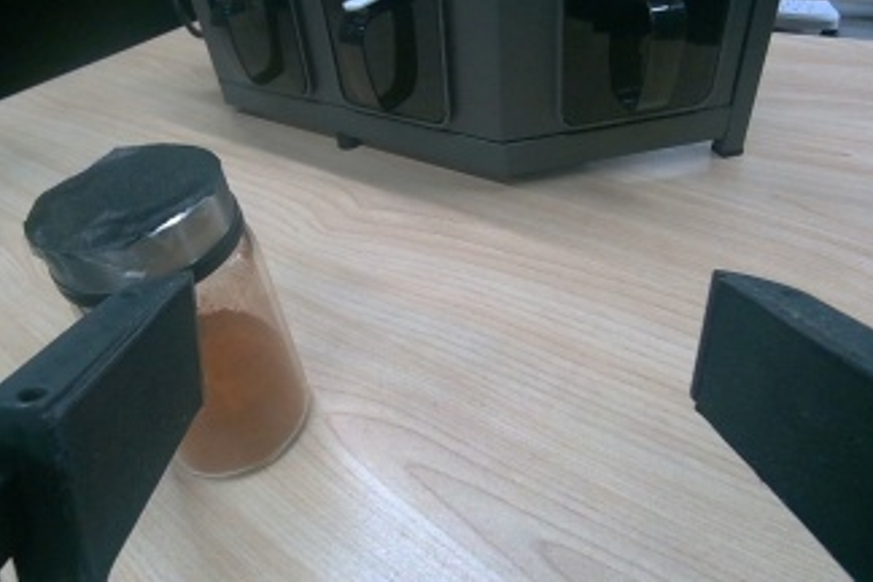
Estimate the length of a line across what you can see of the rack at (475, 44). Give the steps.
Physical span ≈ 35.9 cm
Edges: (211, 57), (763, 57)
Apparent span = 763 - 211 = 552 px
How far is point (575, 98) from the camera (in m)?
0.295
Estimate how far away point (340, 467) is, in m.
0.207
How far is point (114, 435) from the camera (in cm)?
7.1
